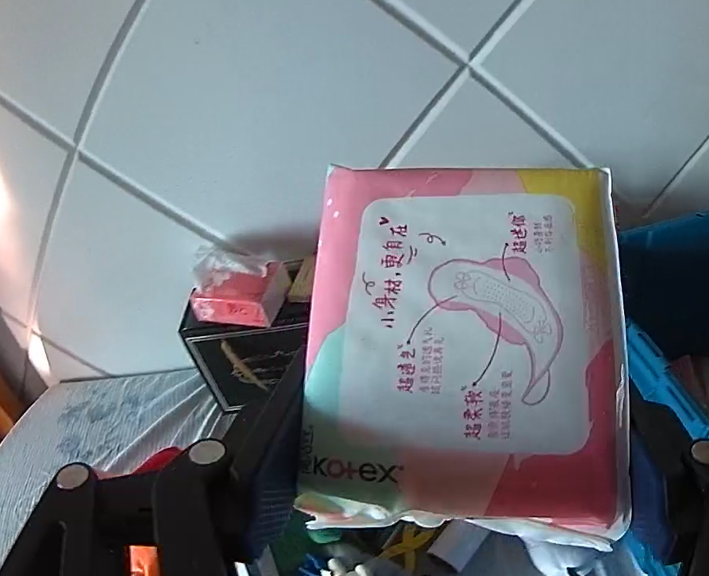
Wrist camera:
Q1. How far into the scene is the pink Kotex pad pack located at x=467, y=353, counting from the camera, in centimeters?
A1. 9.1cm.

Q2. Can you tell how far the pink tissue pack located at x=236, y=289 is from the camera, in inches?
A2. Roughly 25.1in.

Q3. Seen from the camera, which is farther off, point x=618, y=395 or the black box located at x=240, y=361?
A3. It would be the black box located at x=240, y=361.

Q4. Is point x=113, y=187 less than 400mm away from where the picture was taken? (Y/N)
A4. N

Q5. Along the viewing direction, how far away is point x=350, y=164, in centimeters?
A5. About 68.5cm.

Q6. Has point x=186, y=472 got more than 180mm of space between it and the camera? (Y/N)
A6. N

